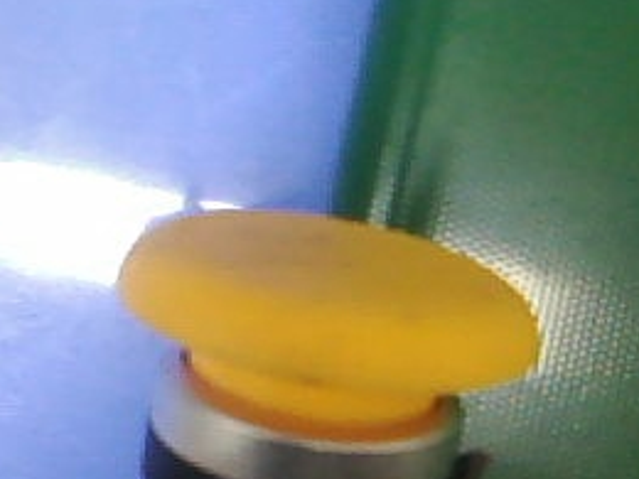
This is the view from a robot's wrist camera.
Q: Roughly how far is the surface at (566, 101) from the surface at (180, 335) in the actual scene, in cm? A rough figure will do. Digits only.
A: 6
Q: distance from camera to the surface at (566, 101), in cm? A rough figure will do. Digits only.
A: 15
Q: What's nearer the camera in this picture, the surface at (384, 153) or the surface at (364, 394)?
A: surface at (364, 394)
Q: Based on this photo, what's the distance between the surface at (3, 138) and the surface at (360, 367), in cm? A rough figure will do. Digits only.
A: 13
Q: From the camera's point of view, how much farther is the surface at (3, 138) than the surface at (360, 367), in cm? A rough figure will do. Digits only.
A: 11
